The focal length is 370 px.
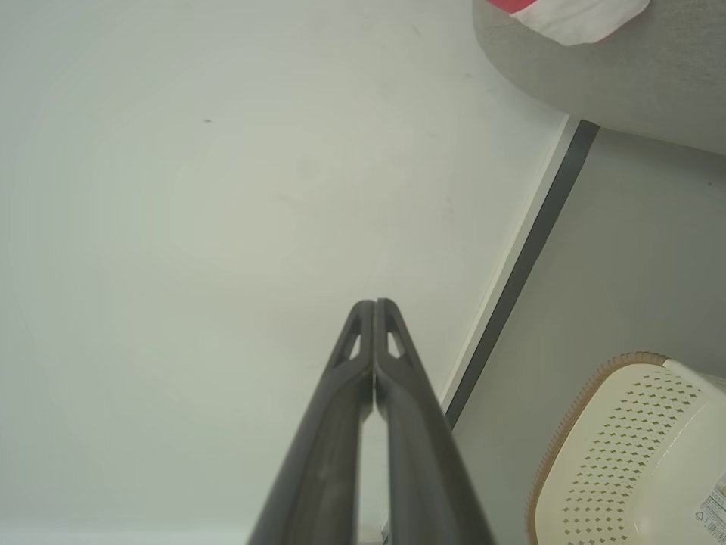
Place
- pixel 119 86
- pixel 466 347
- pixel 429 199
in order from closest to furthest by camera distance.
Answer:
pixel 119 86, pixel 429 199, pixel 466 347

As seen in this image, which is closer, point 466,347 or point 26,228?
point 26,228

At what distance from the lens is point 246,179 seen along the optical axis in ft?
1.897

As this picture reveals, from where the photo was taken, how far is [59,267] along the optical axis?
23.17 inches

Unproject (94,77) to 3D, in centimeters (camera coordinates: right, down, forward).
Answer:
(-34.3, -24.9, 50.2)

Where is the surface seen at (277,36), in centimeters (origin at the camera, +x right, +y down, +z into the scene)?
(-11.1, -30.9, 51.2)

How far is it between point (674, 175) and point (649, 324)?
0.203m

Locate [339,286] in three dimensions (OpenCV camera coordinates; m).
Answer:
(-0.041, 0.026, 0.669)

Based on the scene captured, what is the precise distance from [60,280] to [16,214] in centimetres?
10.9

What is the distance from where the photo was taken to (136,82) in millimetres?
511

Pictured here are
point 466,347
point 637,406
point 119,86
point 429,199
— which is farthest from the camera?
point 466,347

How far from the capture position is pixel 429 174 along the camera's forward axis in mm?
613

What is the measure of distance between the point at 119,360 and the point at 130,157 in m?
0.355

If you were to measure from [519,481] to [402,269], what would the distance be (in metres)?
0.441

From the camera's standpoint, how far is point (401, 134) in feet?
1.911

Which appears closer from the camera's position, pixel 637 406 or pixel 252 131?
pixel 637 406

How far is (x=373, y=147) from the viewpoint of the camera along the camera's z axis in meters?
0.585

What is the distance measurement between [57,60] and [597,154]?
78.4 cm

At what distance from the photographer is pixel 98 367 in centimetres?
66.3

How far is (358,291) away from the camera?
2.221 ft

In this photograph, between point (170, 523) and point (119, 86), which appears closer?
point (119, 86)

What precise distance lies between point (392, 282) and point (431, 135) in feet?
0.841

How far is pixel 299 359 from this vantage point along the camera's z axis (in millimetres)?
718
